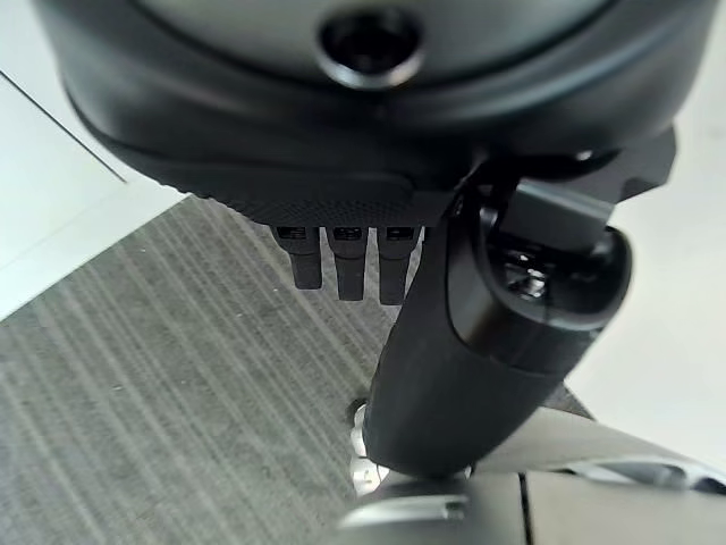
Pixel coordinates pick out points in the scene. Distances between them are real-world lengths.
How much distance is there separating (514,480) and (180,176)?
0.299 feet

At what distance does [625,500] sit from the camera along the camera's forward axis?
68 millimetres

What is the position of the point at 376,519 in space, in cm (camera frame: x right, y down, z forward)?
(-0.1, 5.3, 7.9)

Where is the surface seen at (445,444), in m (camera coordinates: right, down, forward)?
(0.014, 0.034, 0.075)

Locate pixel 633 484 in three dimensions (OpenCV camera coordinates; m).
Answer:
(0.053, 0.041, 0.072)

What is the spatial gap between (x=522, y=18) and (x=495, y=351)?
5.3 centimetres

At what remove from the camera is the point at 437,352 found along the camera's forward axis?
75 millimetres

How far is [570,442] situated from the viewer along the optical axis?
86mm

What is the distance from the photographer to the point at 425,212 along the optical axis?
77mm

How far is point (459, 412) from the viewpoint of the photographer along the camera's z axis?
7.0 cm

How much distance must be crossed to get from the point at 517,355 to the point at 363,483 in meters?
0.497

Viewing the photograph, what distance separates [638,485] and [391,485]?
0.055 metres

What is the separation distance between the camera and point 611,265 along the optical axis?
0.220 ft

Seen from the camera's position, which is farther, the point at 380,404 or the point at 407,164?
the point at 380,404

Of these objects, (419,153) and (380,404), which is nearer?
(419,153)

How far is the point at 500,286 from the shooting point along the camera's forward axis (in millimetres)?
66

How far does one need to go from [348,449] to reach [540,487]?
47.2cm

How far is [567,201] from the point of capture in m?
0.062

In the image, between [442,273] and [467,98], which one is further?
[442,273]

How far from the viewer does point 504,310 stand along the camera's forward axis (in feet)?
0.212

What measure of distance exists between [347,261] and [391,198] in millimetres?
78
